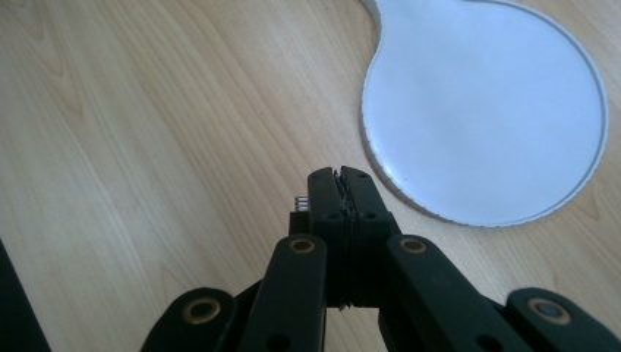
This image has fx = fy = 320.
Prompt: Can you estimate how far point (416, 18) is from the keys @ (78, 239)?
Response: I can't see the keys here.

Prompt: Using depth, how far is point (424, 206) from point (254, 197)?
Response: A straight line from point (424, 206) to point (254, 197) would be 4.8 inches long.

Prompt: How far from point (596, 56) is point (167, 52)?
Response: The distance of point (167, 52) from point (596, 56) is about 13.1 inches.

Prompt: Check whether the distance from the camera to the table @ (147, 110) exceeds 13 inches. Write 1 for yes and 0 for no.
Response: 0

